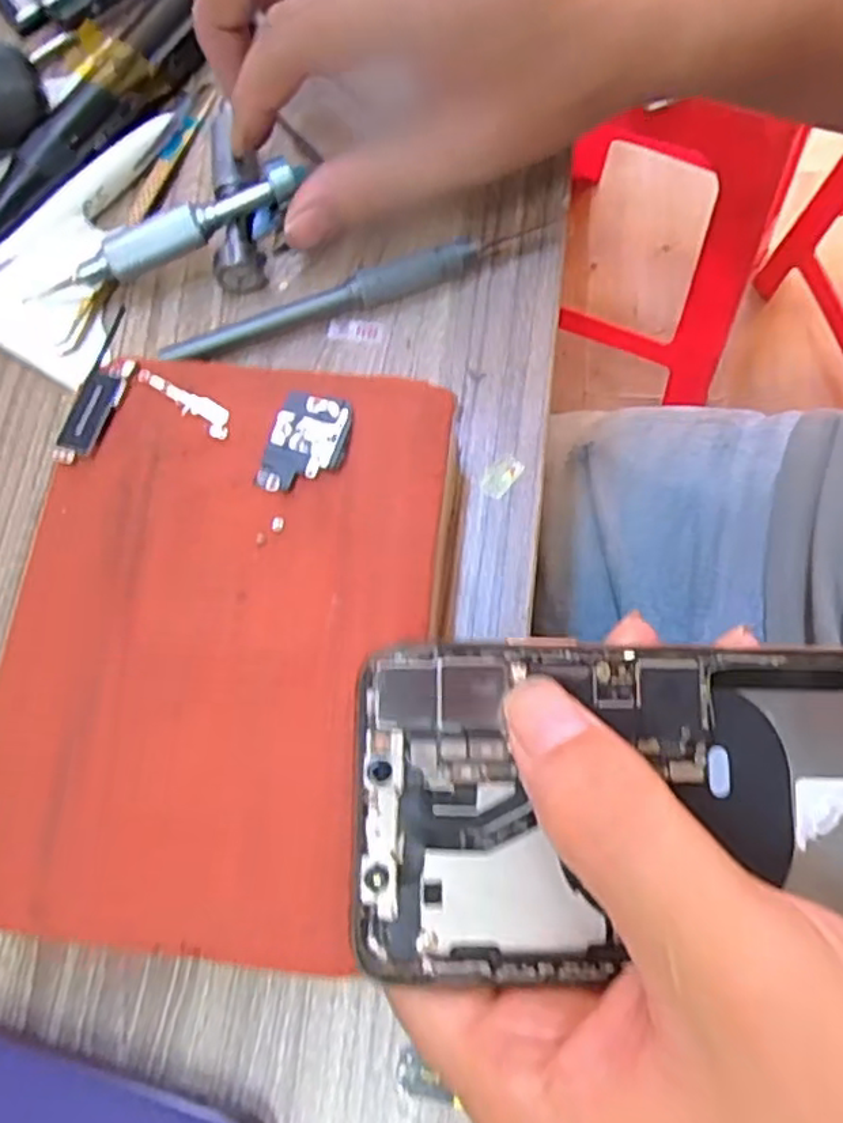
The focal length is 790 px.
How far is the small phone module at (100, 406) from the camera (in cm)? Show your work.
Edge pixels: (123, 361), (66, 465)
Actual span parallel to the image plane ≈ 3.5 cm
Span in the image = √((123 − 66)² + (465 − 361)²) = 119 px
Distance from the camera = focal length × actual span / span in the image = 790 × 3.5 / 119 = 23.2 cm
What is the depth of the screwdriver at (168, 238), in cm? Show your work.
Edge pixels: (28, 297), (308, 171)
Actual span parallel to the image plane ≈ 11.1 cm
Span in the image = √((308 − 28)² + (297 − 171)²) = 307 px
Distance from the camera = focal length × actual span / span in the image = 790 × 11.1 / 307 = 28.6 cm
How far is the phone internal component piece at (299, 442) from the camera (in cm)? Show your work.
Edge pixels: (316, 395), (287, 493)
Actual span parallel to the image plane ≈ 2.9 cm
Span in the image = √((316 − 287)² + (493 − 395)²) = 102 px
Distance from the camera = focal length × actual span / span in the image = 790 × 2.9 / 102 = 22.5 cm
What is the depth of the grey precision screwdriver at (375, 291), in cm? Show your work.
Edge pixels: (167, 359), (549, 226)
Actual span parallel to the image plane ≈ 14.5 cm
Span in the image = √((549 − 167)² + (359 − 226)²) = 404 px
Distance from the camera = focal length × actual span / span in the image = 790 × 14.5 / 404 = 28.4 cm
